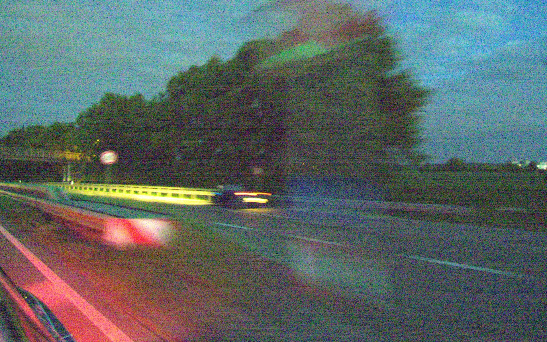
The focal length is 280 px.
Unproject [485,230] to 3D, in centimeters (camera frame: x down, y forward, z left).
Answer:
(202, 974, -740)

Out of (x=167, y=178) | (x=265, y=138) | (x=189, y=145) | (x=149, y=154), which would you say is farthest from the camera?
(x=149, y=154)

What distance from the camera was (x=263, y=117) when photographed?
24656 mm

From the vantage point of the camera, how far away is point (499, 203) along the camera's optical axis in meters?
14.3

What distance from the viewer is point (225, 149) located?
27.4 meters

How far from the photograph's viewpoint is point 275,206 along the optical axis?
1584 centimetres

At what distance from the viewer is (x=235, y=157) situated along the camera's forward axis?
27.6m

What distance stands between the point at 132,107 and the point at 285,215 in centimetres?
3667

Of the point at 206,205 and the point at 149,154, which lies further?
the point at 149,154

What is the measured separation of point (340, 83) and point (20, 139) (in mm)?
102636

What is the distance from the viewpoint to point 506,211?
13.6 metres

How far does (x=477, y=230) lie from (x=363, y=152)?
27.9ft

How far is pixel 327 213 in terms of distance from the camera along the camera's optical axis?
14.0 meters

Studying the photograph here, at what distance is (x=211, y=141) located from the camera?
30077 millimetres

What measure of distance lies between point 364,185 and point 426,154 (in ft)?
12.8

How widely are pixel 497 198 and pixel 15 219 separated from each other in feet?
67.5

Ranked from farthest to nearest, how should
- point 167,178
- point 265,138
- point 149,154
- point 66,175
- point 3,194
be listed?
point 66,175
point 149,154
point 167,178
point 265,138
point 3,194

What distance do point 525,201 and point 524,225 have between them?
151 inches

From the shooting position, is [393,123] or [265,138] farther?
[265,138]

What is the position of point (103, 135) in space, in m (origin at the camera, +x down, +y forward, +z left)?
(-4.86, 40.92, 23.90)

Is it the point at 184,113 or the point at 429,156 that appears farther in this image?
the point at 184,113

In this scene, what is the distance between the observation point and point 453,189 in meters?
16.3

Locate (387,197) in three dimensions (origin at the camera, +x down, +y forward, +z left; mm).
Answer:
(1622, 17181, -7169)
